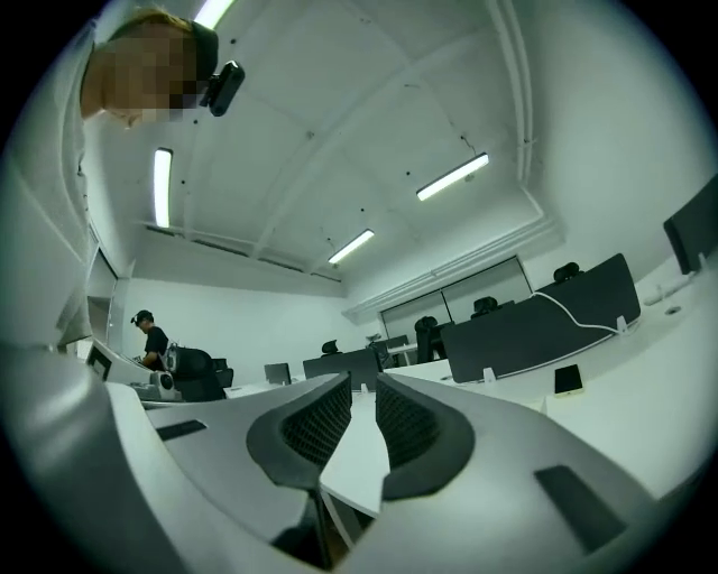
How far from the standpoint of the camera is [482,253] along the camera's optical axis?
2.644m

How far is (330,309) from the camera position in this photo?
435.0 cm

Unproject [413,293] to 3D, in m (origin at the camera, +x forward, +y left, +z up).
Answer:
(3.838, -1.188, -0.078)

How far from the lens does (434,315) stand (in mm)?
3621

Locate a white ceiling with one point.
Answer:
[337, 112]

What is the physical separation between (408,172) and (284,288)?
3431 millimetres

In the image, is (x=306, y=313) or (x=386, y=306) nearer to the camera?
(x=306, y=313)

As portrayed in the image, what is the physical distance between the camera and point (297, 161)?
1929mm

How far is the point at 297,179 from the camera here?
202.1 cm

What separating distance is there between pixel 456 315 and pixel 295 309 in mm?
3509

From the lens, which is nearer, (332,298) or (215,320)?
(215,320)

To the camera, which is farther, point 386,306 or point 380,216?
point 386,306

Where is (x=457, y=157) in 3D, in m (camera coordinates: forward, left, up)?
(2.181, -1.584, 2.216)

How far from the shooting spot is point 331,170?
2198 millimetres

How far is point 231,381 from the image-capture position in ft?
6.032

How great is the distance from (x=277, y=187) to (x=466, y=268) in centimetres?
362.7

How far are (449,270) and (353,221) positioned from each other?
2162 millimetres

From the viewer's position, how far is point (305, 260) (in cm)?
416.8
